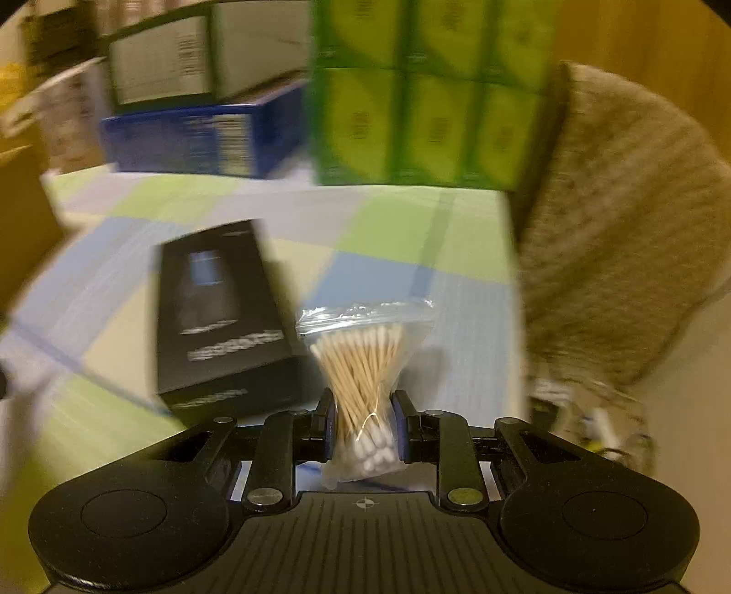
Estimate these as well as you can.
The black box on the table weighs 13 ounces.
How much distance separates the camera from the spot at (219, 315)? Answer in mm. In this image, the depth of the spot at (219, 315) is roughly 174 mm.
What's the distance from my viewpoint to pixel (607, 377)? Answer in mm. The camera depth at pixel (607, 377) is 571 mm.
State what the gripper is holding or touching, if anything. The gripper has a clear plastic bag of cotton swabs between its fingers.
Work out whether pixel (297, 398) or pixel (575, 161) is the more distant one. As for pixel (297, 398) and pixel (575, 161), the farther away is pixel (575, 161).
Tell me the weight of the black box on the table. The black box weighs 13 ounces.
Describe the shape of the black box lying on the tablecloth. Rectangular, like a flat brick
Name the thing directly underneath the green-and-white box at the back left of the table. A blue box
